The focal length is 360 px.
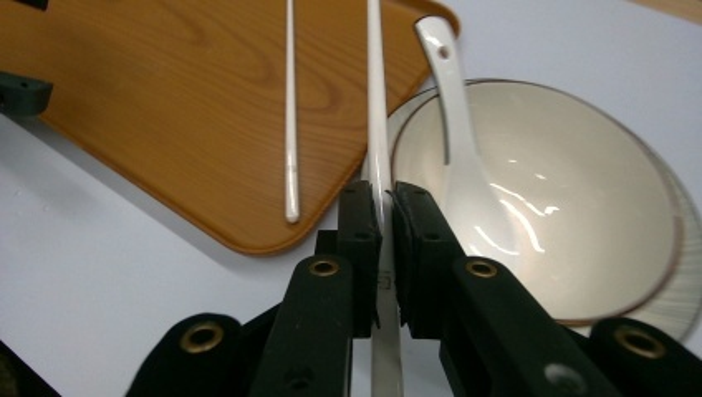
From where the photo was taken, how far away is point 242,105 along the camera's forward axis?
25.5cm

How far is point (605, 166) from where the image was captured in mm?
173

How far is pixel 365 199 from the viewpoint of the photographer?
0.314 feet

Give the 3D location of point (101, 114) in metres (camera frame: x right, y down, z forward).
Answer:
(-0.170, -0.057, 0.245)

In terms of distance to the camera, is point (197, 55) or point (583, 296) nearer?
point (583, 296)

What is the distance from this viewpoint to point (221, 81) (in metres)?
0.264

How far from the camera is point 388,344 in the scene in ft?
0.293

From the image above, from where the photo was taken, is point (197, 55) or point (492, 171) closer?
point (492, 171)

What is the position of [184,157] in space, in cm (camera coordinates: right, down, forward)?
(-10.7, -2.6, 23.1)

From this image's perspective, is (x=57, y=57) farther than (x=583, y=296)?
Yes

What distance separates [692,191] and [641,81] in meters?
0.103

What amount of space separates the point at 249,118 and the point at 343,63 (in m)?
0.087

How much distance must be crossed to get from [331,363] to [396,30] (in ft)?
0.993

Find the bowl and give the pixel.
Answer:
(581, 217)

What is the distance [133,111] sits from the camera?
0.248 meters

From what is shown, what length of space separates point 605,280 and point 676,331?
32mm

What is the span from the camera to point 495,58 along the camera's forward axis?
293 millimetres

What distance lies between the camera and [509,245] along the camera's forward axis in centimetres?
18.2
